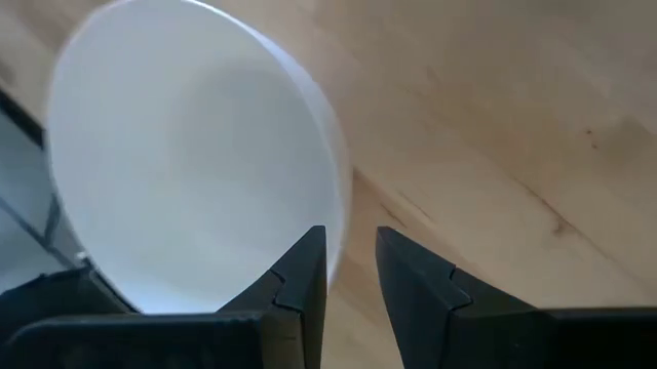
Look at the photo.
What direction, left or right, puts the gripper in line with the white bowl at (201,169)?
Going by the photo, left.
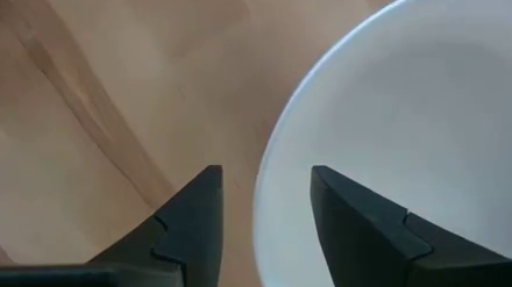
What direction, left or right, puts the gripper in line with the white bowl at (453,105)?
Going by the photo, right.
